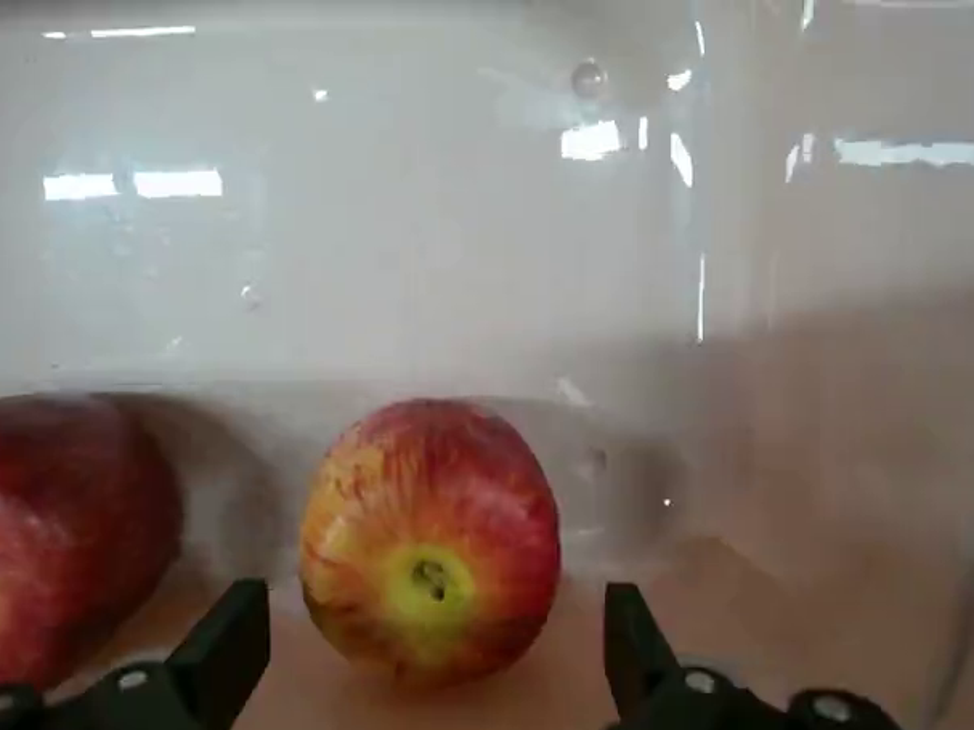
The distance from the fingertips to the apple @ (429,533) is 30 millimetres.
